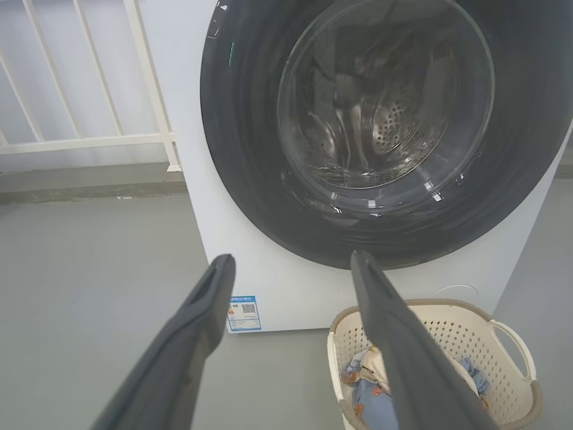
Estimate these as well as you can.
Checking: how far is the point at x=245, y=116 from my camera right now in cm?

Roughly 37.7 centimeters from the viewpoint.

the depth at the point at x=238, y=317 in cm?

About 59.8 centimeters.

Please verify whether the lens is less than 19 centimeters from the point at x=333, y=162. Return a boolean.

false

Checking: how far is the point at x=488, y=359 from the point at x=333, y=162 in cm?

Around 41.3 centimeters.

Relative to the camera, is the point at x=536, y=163 farther off than the point at x=488, y=359? Return a boolean.

false

How far into the scene is the point at x=236, y=396, counting from the camera in cm?

It's 53.9 centimeters away.

